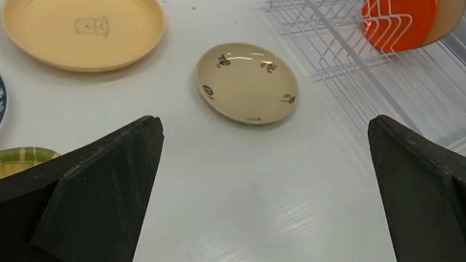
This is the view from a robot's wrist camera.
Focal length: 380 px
### Does a 30 cm opening suffice to grasp the cream bird plate at pixel (244, 80) across its width?
[a] Yes
[b] No
[a] Yes

### In this image, which is closer: the dish rack or the cream bird plate at pixel (244, 80)?
[a] the dish rack
[b] the cream bird plate
[b] the cream bird plate

### depth of the small orange-red plate at pixel (400, 8)
[a] 40 cm
[b] 24 cm
[c] 14 cm
[d] 68 cm
[d] 68 cm

